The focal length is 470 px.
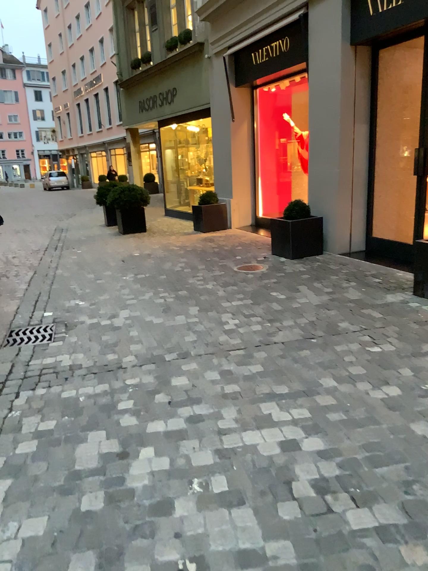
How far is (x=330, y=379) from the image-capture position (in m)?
2.80

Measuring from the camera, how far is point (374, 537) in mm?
1618

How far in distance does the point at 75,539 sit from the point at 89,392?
1200 millimetres

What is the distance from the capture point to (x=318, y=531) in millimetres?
1662

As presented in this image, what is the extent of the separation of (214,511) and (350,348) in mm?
1777

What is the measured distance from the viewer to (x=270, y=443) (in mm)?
2195

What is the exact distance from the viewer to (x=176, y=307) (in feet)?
14.3

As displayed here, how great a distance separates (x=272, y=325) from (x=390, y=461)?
1822 mm

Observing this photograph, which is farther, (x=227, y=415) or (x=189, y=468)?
(x=227, y=415)

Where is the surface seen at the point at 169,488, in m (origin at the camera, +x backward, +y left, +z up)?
(-1.93, 0.18, -0.85)

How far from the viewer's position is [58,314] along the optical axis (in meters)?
4.42

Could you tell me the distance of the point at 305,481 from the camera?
1.92 metres

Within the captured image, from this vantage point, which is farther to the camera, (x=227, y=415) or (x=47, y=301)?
(x=47, y=301)

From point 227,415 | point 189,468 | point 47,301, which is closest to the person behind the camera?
point 189,468

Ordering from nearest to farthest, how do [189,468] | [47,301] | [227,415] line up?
1. [189,468]
2. [227,415]
3. [47,301]

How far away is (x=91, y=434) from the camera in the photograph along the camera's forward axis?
2365 mm

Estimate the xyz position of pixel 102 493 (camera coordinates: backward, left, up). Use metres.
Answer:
(-1.92, 0.45, -0.87)

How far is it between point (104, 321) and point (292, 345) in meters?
1.70

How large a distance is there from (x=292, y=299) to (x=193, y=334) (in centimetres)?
118

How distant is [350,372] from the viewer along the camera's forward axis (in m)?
2.87

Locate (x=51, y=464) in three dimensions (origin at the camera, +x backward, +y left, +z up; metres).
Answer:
(-2.14, 0.73, -0.84)

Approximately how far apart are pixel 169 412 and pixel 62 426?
56 cm
